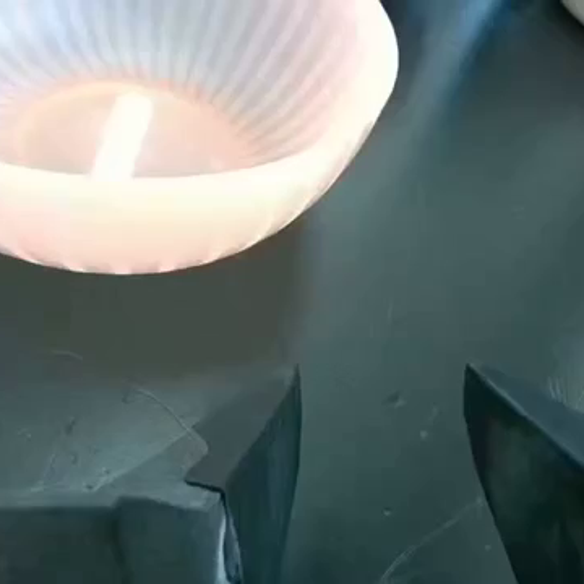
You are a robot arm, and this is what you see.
Aim at the pink bowl seen at (114, 135) image vertical direction:
up
side offset the pink bowl seen at (114, 135):
left: 9.5 cm
camera range to the pink bowl seen at (114, 135):
20.2 cm
